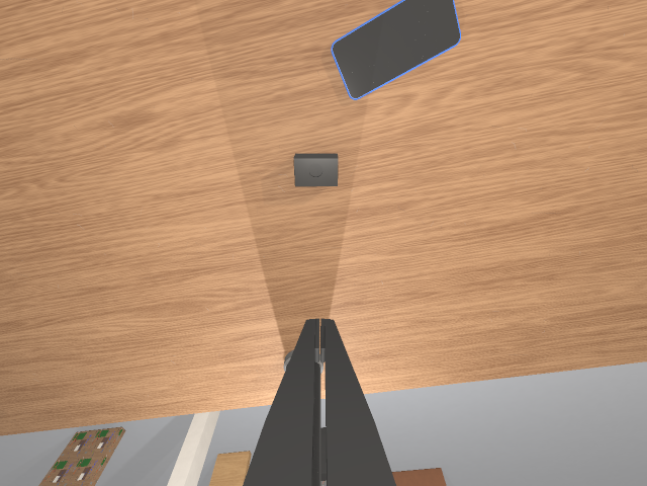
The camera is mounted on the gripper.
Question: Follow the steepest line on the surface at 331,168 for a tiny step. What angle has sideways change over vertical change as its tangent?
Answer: 90°.

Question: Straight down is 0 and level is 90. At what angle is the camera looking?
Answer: 30°.

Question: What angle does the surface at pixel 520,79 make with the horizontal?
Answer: 0°.

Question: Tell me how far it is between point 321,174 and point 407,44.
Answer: 19.2 cm.

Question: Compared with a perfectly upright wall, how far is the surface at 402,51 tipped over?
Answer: 90°.

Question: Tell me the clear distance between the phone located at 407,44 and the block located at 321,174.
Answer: 7.5 cm.

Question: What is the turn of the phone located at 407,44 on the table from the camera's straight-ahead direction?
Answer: 63°.

